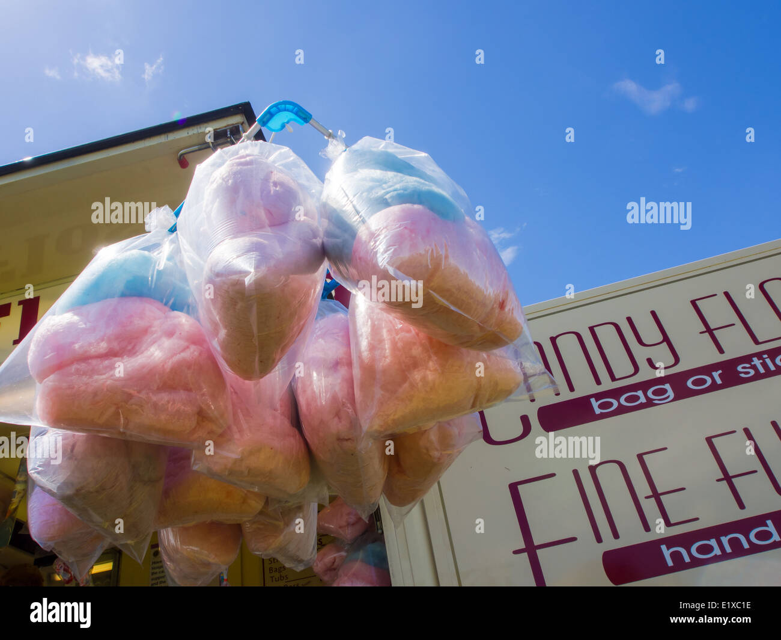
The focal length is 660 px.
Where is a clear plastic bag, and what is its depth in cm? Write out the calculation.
Position in the image: (255, 252)
Endpoints: (250, 142), (257, 379)
Apparent span = sqrt((257 - 250)^2 + (379 - 142)^2) = 237 px
True span: about 34.0 cm
Depth = focal length * true span / apparent span = 660 * 34.0 / 237 = 94.7 cm
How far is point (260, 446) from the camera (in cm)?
104.4
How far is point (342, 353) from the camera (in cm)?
113.2
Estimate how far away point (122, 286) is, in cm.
103.5
